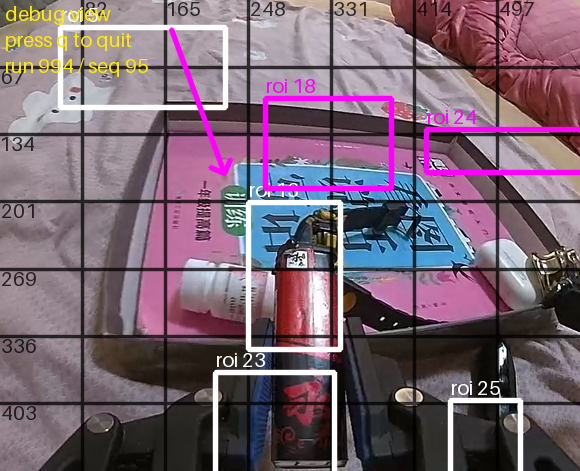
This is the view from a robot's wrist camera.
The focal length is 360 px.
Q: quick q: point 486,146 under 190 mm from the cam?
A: no
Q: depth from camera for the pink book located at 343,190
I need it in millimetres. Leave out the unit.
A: 274
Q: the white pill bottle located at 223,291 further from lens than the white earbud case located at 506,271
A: no
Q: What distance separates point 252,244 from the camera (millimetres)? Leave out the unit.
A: 217
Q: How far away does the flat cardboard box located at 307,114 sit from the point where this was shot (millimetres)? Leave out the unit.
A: 316
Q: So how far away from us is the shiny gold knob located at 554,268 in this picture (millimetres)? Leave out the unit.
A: 191
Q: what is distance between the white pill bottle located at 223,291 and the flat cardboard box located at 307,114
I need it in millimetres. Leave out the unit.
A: 212
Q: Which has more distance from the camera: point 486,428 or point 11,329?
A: point 11,329
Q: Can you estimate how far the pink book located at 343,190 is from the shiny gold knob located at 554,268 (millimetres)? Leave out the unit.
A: 167
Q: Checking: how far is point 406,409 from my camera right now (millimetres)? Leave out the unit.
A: 72
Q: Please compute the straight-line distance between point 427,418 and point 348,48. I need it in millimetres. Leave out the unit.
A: 668
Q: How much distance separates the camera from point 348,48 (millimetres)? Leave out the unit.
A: 603
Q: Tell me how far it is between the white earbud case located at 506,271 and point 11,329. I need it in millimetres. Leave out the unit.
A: 295
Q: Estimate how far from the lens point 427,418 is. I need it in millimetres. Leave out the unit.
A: 68
